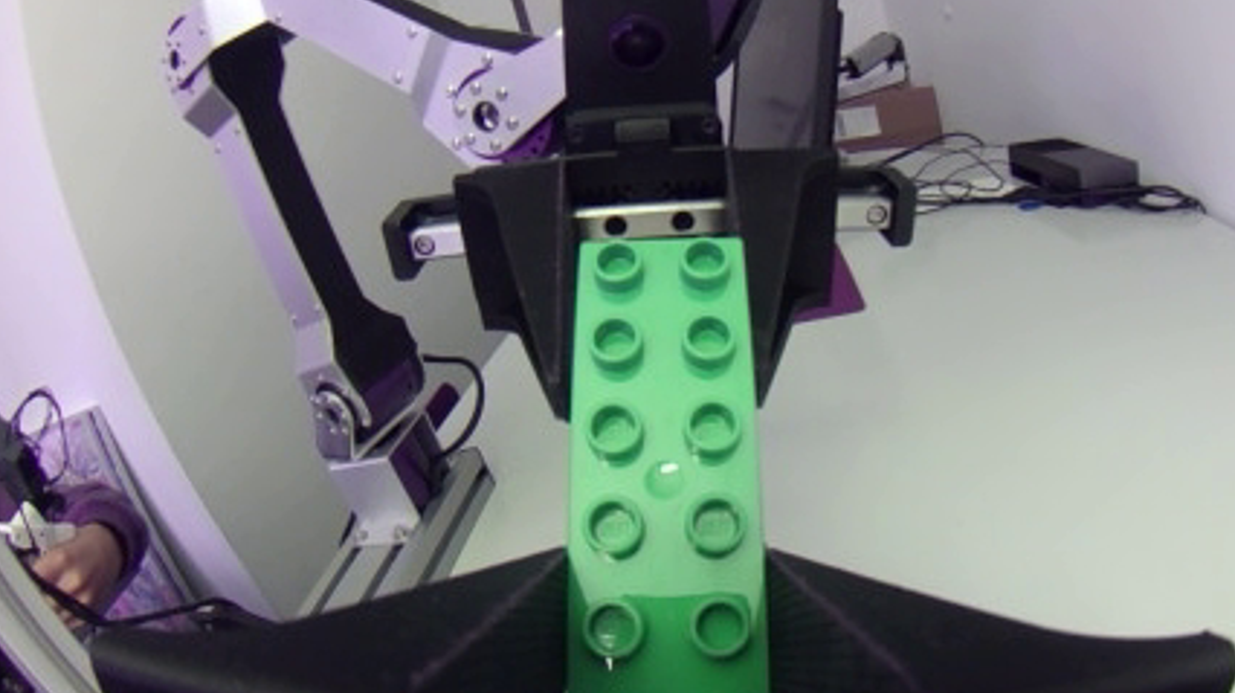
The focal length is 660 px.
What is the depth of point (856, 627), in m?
0.064
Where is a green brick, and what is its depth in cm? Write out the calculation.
Pixel: (665, 534)
Opposite edges: (569, 505), (758, 505)
Size in pixels = 758 − 569 = 189 px
Actual size ≈ 3.2 cm
Distance = focal length × actual size ÷ size in pixels = 660 × 3.2 ÷ 189 = 11.2 cm
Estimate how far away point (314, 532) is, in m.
1.401
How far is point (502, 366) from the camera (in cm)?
78.2
